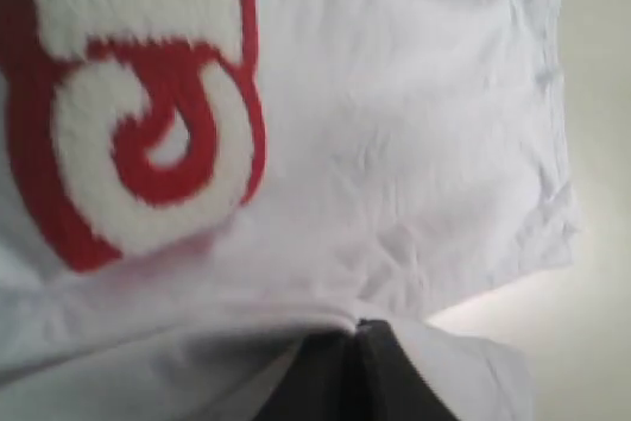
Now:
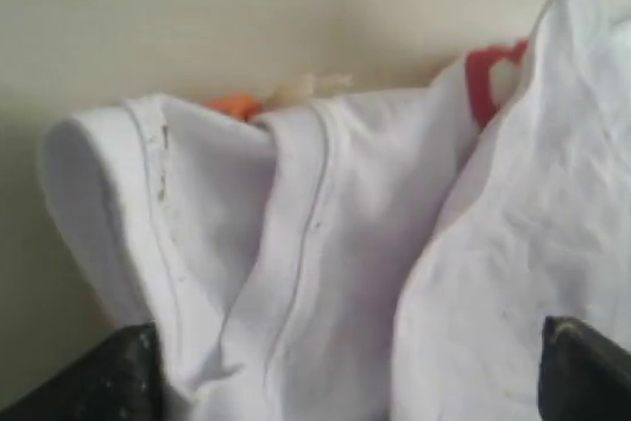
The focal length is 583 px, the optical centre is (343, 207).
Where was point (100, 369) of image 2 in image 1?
on the gripper
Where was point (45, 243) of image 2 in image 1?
out of view
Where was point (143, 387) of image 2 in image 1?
on the gripper
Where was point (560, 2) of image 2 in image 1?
out of view
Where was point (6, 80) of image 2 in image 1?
out of view
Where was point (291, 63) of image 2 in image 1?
out of view
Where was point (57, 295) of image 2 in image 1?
out of view
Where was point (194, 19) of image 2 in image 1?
out of view
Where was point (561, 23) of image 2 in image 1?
out of view
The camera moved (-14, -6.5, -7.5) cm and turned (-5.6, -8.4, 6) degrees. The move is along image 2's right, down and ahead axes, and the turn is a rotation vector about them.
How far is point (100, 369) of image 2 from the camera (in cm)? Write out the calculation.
In image 1: it moves with the camera, so can't triangulate
Estimated depth ≈ 9.6 cm
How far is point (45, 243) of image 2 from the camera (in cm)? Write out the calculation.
In image 1: out of view, so can't triangulate
Estimated depth ≈ 15.1 cm
